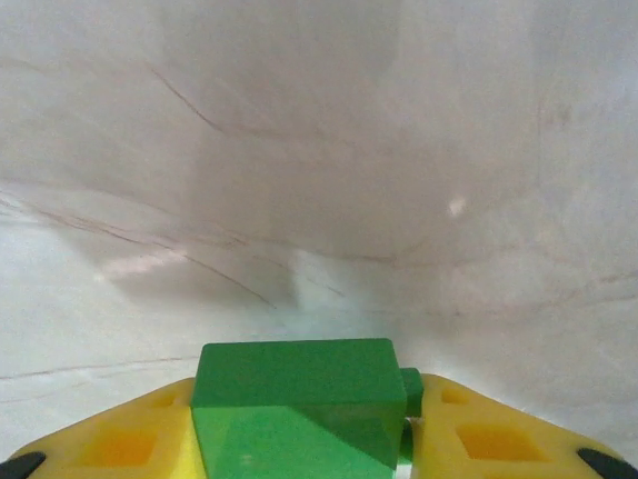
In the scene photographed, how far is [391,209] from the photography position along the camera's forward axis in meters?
0.093

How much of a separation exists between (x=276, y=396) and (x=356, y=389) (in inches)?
0.57

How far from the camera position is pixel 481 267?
0.327 ft

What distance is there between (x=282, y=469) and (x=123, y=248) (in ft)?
0.190

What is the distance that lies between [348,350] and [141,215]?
0.172 ft

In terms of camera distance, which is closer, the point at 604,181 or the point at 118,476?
the point at 118,476

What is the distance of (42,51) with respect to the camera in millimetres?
78

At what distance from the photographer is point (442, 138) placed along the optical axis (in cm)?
8.6

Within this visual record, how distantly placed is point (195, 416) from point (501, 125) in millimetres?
78

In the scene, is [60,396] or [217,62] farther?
[60,396]

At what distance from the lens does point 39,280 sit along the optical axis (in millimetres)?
100

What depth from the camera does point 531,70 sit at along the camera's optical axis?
0.081 meters

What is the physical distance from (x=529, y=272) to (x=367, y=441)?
0.172 ft

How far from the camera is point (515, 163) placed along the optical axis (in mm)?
89

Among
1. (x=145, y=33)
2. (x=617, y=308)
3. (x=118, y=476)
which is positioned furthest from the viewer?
(x=617, y=308)

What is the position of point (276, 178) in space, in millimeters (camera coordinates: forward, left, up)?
(90, 9, 13)

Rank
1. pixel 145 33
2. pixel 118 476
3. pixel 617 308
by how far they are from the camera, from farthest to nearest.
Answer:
pixel 617 308
pixel 145 33
pixel 118 476

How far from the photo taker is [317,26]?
0.077m

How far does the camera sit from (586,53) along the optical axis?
0.080m

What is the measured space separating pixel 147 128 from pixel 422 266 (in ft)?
0.214

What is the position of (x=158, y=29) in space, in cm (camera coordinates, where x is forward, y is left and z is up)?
(7.7, 2.9, 3.8)

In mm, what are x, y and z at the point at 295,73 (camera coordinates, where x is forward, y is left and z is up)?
(80, 4, 31)
